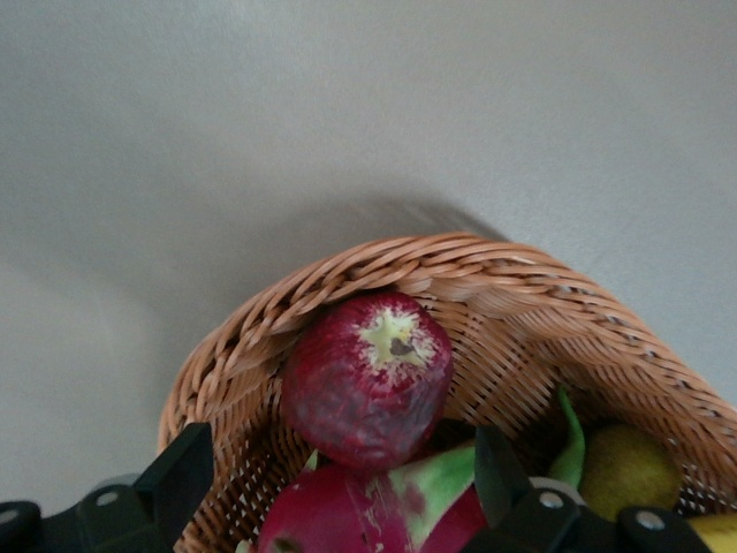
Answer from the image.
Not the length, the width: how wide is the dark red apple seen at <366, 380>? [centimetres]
6.3 cm
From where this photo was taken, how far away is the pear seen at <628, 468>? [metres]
0.215 m
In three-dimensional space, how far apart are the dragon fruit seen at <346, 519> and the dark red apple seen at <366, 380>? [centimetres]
6.5 cm
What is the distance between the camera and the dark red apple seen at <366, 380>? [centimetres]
16.1 cm
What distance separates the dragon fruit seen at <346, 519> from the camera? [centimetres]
18.1 cm
